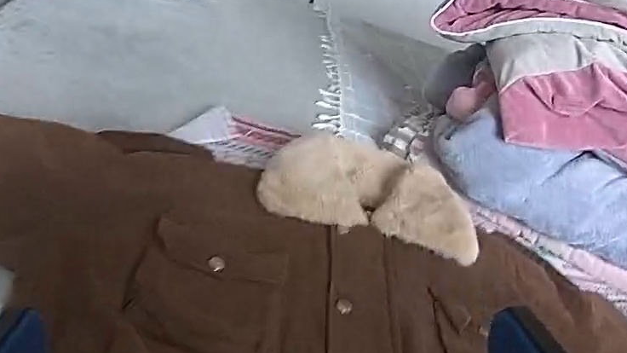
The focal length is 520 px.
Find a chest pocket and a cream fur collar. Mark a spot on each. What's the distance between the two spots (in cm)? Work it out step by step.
Chest pocket: at (207, 294), depth ≈ 41.1 cm
Cream fur collar: at (325, 178), depth ≈ 58.0 cm
Gap in the image plane ≈ 14.6 cm
Depth gap = 58.0 - 41.1 = 16.9 cm
Distance = sqrt(gap in the image plane^2 + depth gap^2) = sqrt(14.6^2 + 16.9^2) = 22.3 cm
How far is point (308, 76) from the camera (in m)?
0.985
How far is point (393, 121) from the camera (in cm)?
90.8
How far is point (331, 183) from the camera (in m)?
0.574
